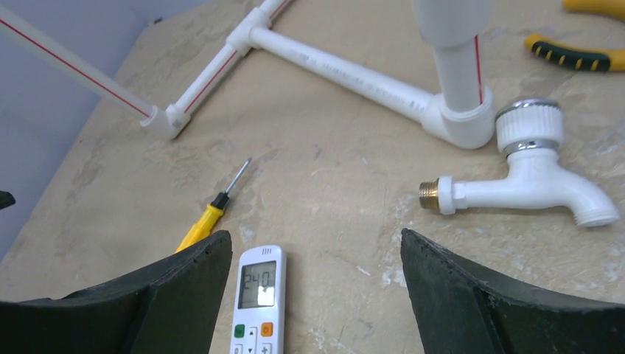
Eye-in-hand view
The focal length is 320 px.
**Question:** How far ahead of the fingertips is the screwdriver @ column 215, row 208, measured along the gripper's pointing direction?
**Answer:** Roughly 130mm

**Question:** Should the TCP slide left or right to align with the remote @ column 256, row 337?
**Answer:** Left

**Question:** For alignment with the screwdriver @ column 215, row 208, would you move the gripper left or right?
**Answer:** Left

